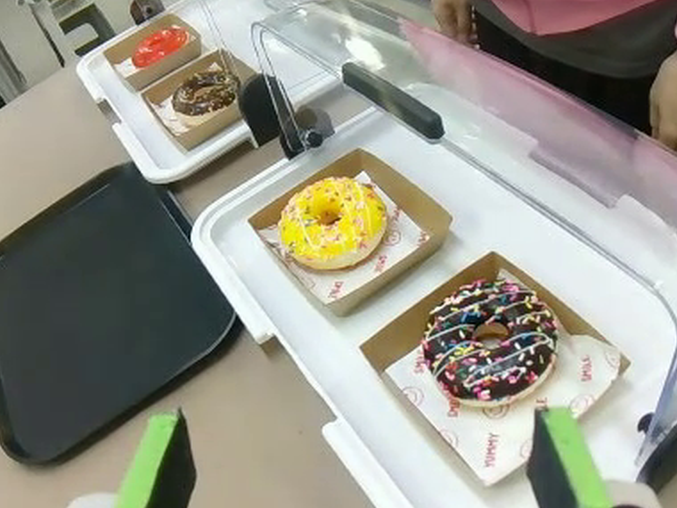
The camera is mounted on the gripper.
Q1. Need depth of the white tray at (264, 241) from the camera. Measure in meters. Roughly is fine. Just the number.
A1. 0.58

Q2. How far is the yellow donut at (332, 223) from me, looking through this camera? Measure in meters. Roughly is fine. Just the number.
A2. 0.56

Q3. Determine whether the point at (326, 312) or the point at (560, 143) is closer to the camera.
A3. point at (560, 143)

